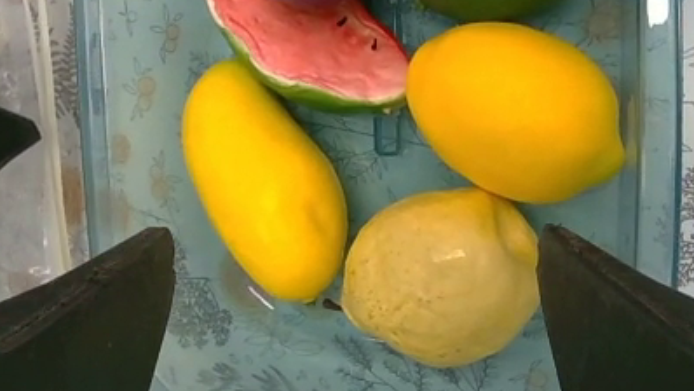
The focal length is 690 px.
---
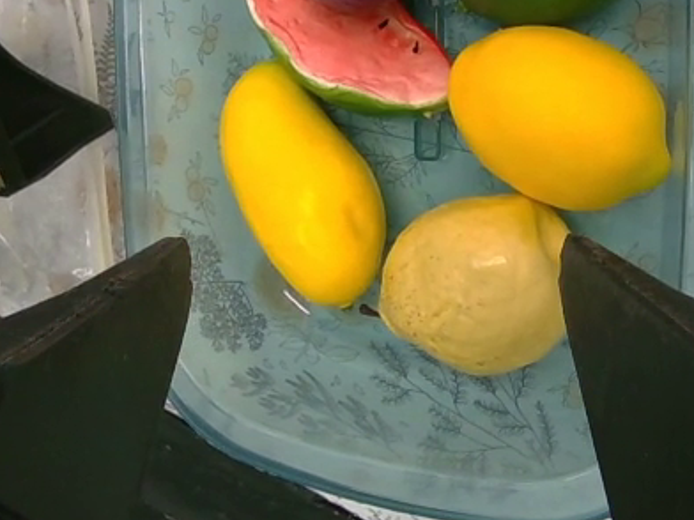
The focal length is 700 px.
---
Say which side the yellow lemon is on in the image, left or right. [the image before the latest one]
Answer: right
